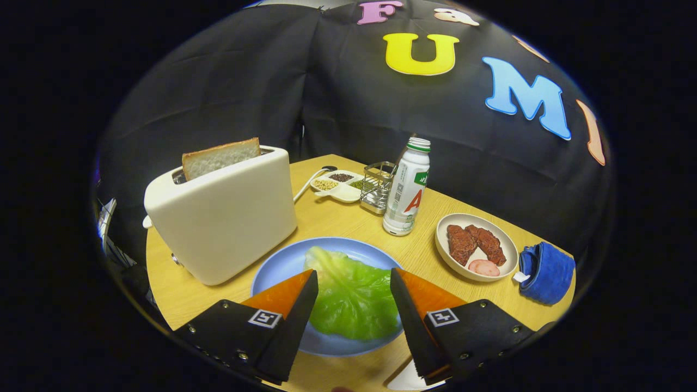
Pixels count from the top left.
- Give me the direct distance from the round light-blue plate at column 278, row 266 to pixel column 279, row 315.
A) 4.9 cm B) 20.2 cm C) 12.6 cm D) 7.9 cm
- B) 20.2 cm
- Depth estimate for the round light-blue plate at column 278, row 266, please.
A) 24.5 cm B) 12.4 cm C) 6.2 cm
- A) 24.5 cm
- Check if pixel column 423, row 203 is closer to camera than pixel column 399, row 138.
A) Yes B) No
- A) Yes
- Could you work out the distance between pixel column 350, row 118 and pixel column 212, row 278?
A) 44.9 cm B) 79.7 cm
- B) 79.7 cm
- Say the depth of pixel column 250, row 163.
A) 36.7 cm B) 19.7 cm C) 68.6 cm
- B) 19.7 cm
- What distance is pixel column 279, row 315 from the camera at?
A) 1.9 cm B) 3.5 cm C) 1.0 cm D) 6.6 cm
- D) 6.6 cm
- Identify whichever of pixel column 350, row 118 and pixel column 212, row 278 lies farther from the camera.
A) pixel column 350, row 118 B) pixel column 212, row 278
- A) pixel column 350, row 118
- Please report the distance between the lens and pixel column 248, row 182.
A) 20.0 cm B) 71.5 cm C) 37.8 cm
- A) 20.0 cm
